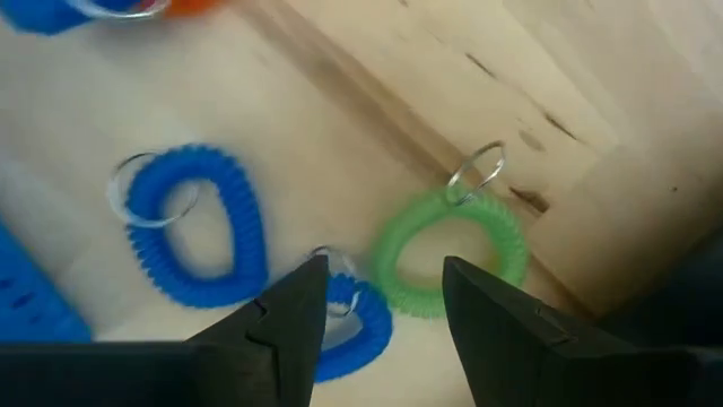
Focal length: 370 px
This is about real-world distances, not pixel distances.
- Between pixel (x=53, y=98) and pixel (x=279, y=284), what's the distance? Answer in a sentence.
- I'd say 99 mm.
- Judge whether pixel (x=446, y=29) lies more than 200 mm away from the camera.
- No
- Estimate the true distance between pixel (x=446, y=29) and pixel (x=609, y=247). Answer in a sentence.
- They're about 93 mm apart.
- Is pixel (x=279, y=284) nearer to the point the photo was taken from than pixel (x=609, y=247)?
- Yes
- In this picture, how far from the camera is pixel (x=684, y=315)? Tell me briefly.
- Somewhere near 116 mm.
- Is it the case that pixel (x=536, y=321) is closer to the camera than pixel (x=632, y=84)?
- Yes
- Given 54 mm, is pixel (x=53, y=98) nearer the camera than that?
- No
